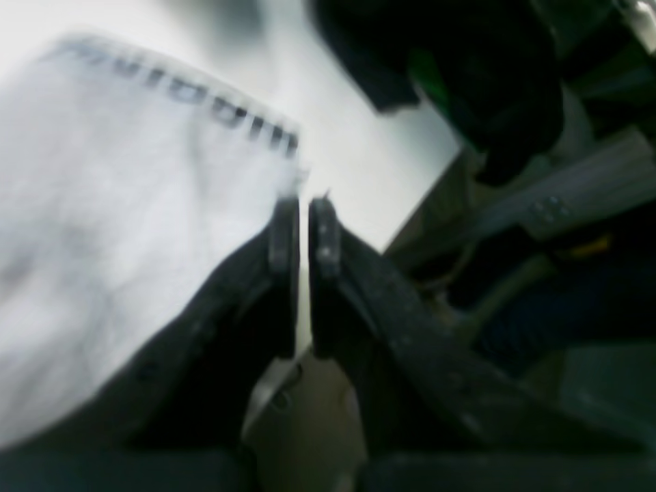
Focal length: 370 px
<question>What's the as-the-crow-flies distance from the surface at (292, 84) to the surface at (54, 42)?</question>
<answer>7 inches</answer>
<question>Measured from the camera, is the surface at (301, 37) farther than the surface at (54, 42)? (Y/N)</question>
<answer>Y</answer>
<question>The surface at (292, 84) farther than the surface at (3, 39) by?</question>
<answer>5 inches</answer>
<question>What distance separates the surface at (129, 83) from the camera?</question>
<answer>10 inches</answer>
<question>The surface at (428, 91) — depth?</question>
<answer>18 inches</answer>
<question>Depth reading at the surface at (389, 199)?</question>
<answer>14 inches</answer>
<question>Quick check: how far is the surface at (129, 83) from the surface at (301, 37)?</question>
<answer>8 inches</answer>
